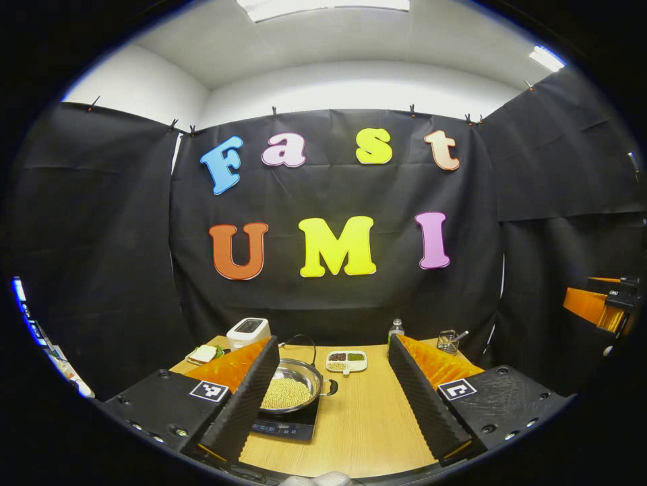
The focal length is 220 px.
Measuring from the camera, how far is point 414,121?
97.2 cm

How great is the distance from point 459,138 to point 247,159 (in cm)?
119.9

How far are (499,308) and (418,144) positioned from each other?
3.660 ft

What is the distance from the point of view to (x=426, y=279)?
936mm

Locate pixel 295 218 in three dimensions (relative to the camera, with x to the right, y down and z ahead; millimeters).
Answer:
(-132, -131, 999)

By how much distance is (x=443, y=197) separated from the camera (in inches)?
36.62

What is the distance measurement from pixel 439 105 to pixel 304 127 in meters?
0.908

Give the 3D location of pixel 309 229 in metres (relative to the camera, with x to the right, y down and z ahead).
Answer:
(-0.067, -0.069, 0.995)

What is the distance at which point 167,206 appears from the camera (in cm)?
94.4

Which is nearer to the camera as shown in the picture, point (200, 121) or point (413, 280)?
point (413, 280)

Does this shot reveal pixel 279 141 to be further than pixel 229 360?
Yes

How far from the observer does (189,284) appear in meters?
0.981

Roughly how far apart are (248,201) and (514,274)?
141.2cm

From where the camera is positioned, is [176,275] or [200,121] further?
[200,121]

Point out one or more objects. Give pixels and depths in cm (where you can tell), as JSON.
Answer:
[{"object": "black induction cooktop", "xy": [286, 426]}, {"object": "light woodgrain table", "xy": [363, 425]}, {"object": "white toaster", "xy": [247, 331], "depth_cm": 74.2}]

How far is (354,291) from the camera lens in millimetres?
964

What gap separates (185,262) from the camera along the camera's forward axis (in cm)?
98.4

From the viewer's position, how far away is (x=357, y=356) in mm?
745
